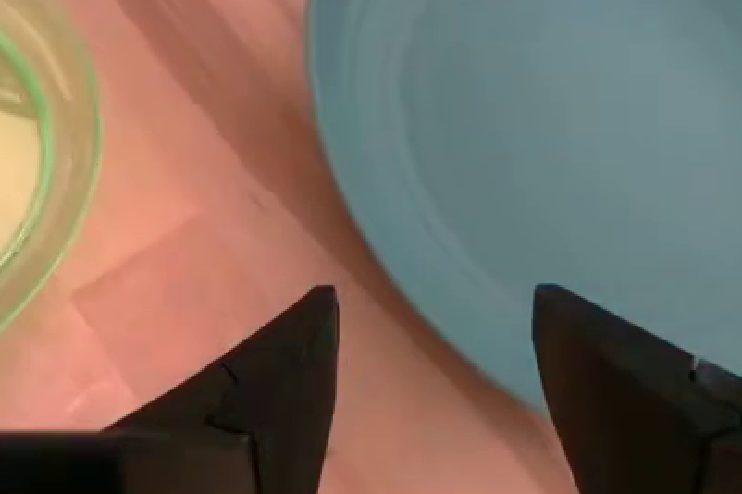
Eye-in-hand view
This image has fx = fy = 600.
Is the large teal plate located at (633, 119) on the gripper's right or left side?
Right
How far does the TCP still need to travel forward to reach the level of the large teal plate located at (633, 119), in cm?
15.1 cm
